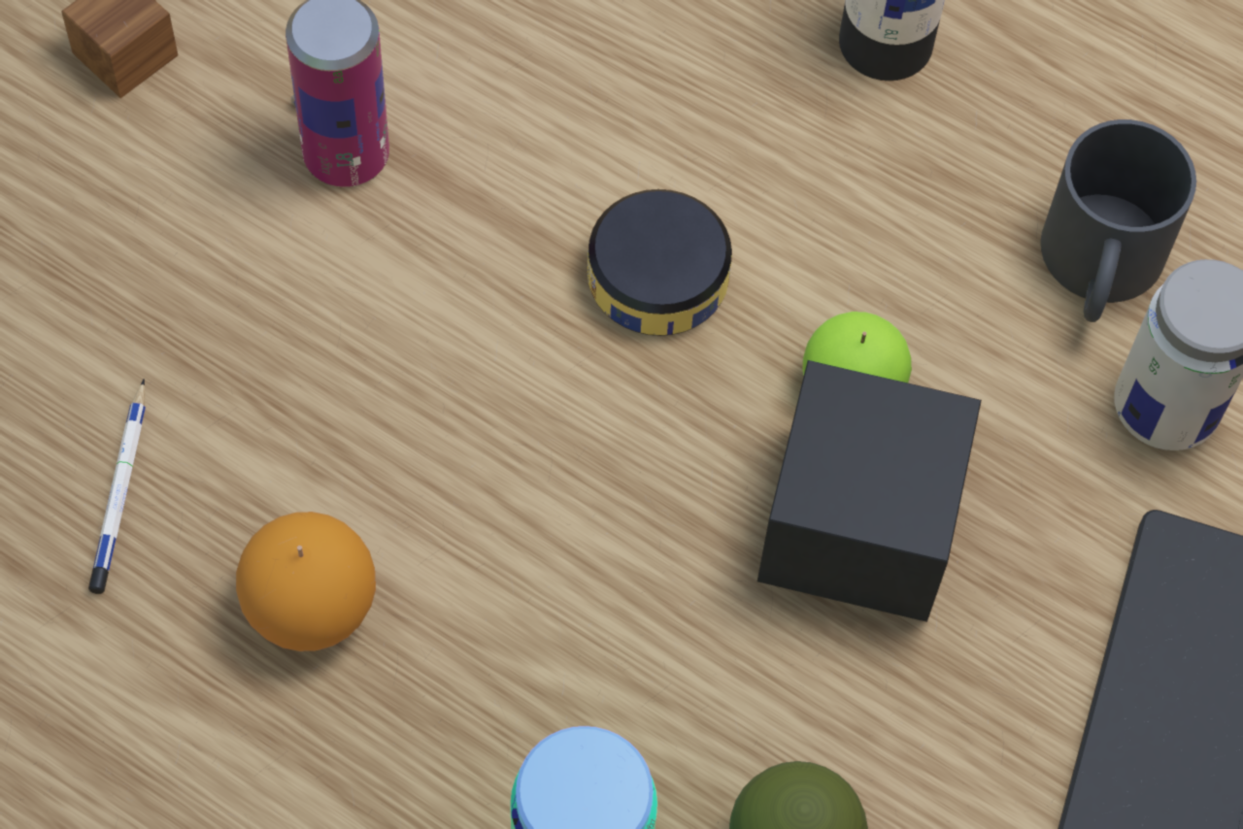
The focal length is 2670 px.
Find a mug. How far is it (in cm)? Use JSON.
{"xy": [1122, 192], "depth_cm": 162.9}
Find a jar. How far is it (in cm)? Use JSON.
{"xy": [1185, 357], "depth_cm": 146.9}
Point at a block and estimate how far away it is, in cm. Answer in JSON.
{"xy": [120, 40], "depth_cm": 161.4}
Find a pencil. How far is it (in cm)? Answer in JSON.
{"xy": [117, 493], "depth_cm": 152.0}
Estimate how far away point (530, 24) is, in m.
1.684
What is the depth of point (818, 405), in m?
1.473
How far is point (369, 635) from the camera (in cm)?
149.5
